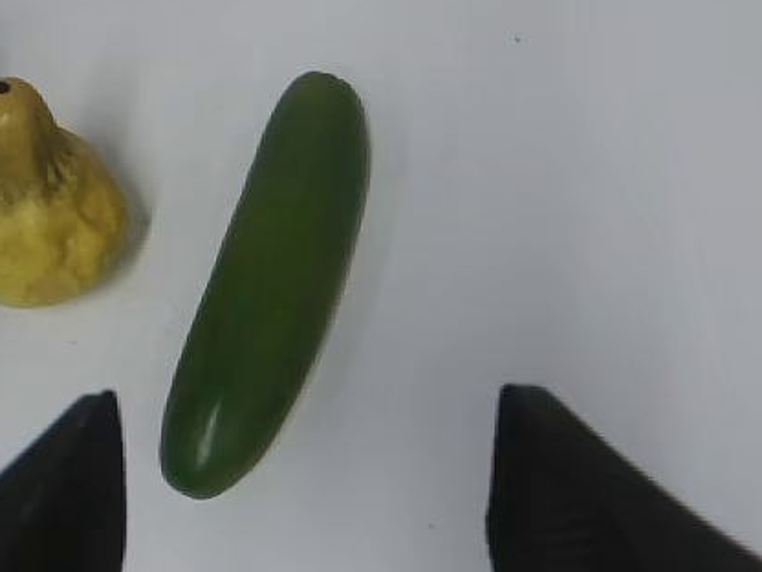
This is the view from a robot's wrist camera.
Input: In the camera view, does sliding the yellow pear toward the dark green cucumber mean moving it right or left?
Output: Right.
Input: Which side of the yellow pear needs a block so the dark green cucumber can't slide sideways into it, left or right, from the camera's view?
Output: Right.
